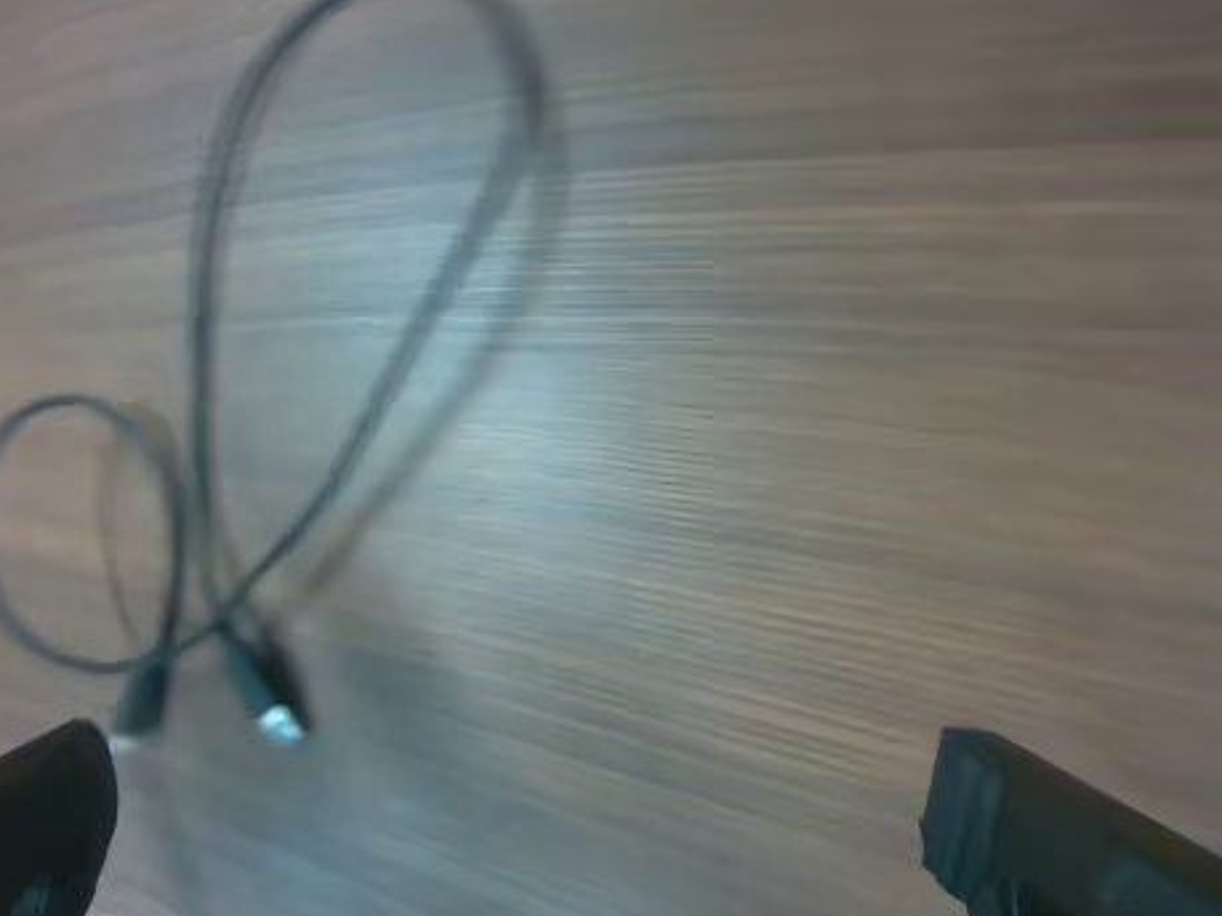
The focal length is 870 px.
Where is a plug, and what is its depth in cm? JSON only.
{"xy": [262, 669], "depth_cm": 30.7}
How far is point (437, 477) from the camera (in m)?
0.274
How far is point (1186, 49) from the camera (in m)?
0.182
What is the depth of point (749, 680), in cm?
22.4
